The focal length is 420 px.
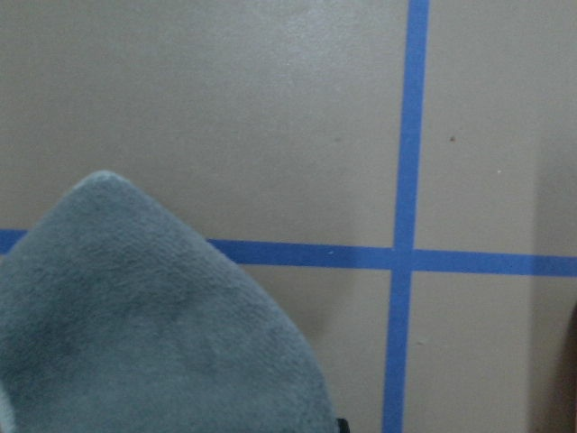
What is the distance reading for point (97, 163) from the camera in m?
0.168

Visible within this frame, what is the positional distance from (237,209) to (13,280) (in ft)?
0.285

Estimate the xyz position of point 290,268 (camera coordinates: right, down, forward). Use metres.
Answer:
(0.001, 0.023, 0.182)

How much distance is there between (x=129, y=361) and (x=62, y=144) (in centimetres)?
8.9

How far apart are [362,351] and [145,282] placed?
99 mm

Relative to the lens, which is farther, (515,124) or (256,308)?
(515,124)

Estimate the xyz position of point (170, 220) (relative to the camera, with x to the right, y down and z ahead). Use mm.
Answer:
(-48, 2, 167)

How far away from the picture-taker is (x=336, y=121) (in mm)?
184

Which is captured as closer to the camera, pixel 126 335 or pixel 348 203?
pixel 126 335

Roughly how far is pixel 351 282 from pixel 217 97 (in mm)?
99

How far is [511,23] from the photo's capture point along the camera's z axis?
0.196 metres

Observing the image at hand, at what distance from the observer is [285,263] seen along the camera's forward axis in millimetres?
181

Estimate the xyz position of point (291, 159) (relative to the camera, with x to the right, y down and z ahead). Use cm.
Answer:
(0.1, -2.4, 18.1)

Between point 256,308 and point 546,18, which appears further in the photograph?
point 546,18

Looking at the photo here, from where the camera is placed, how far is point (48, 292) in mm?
154

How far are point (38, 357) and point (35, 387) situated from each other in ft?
0.038

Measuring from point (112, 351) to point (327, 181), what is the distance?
0.364 ft

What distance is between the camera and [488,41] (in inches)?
7.65

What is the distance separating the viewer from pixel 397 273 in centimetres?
19.0

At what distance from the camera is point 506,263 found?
0.650ft

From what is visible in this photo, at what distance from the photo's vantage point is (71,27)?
166 mm
